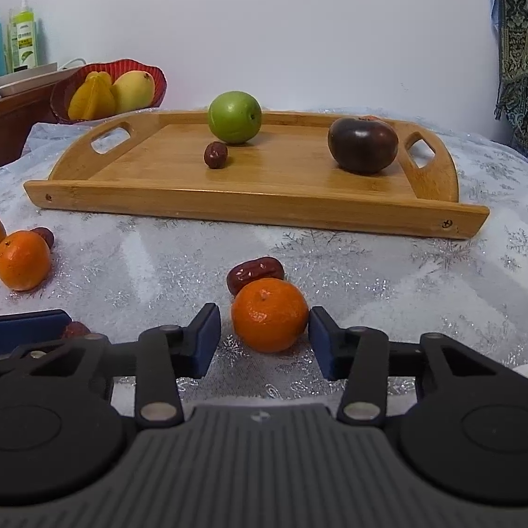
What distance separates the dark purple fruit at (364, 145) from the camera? The depth of the dark purple fruit at (364, 145) is 11.2 in.
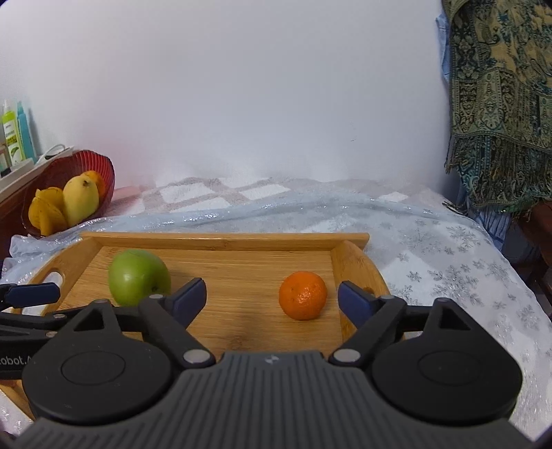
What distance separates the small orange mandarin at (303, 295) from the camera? The depth of the small orange mandarin at (303, 295) is 7.5 in.
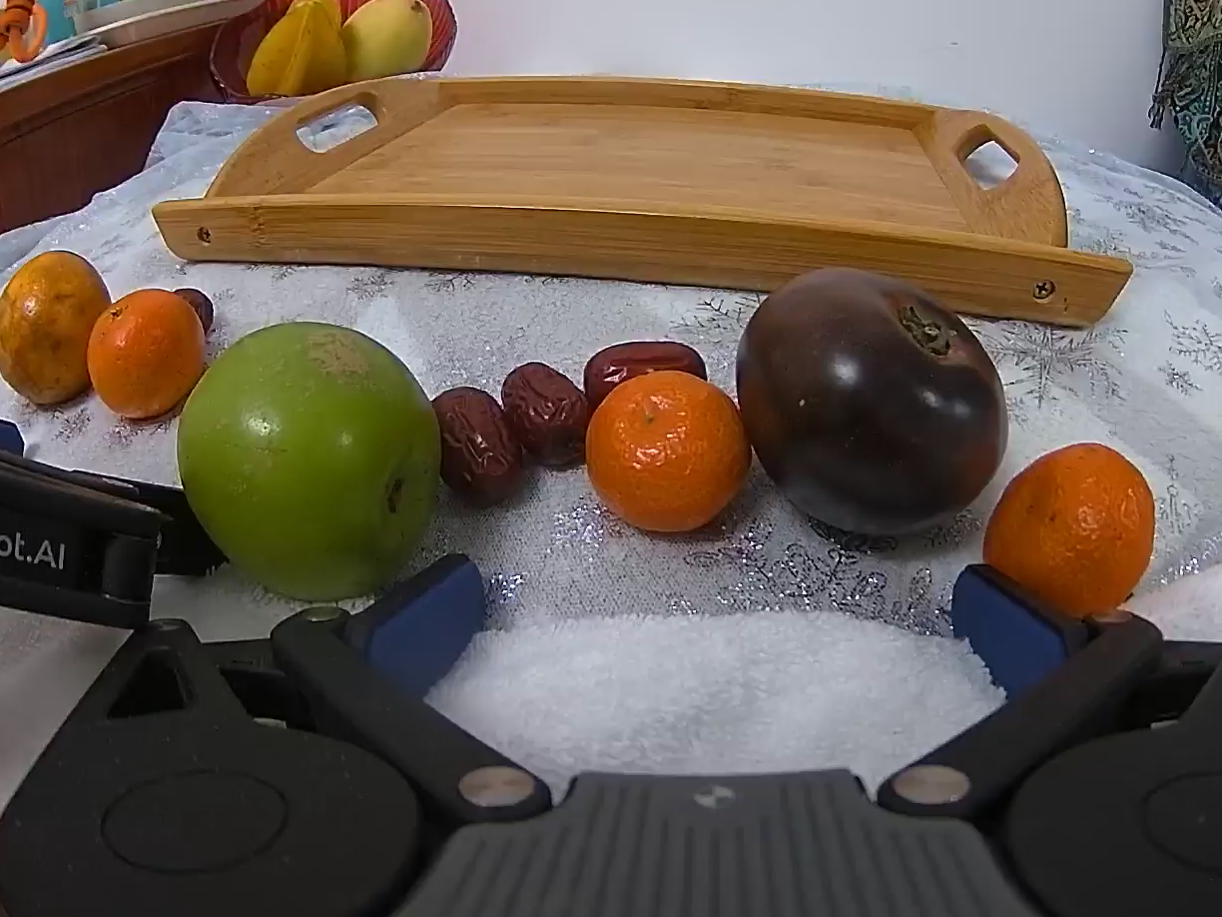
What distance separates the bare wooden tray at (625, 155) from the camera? The depth of the bare wooden tray at (625, 155) is 13.8 in.
